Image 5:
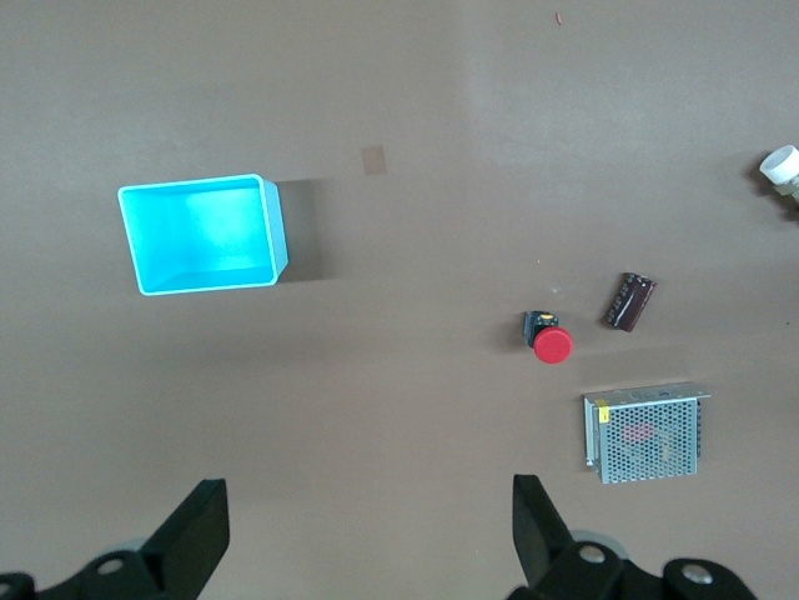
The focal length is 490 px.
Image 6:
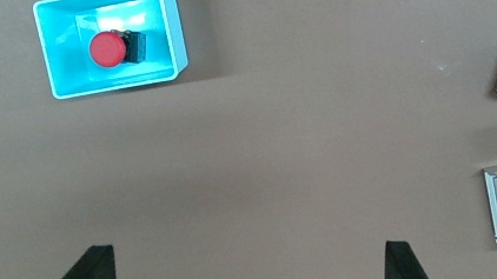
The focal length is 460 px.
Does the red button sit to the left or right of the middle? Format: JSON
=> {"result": "left"}
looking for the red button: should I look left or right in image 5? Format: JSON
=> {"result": "right"}
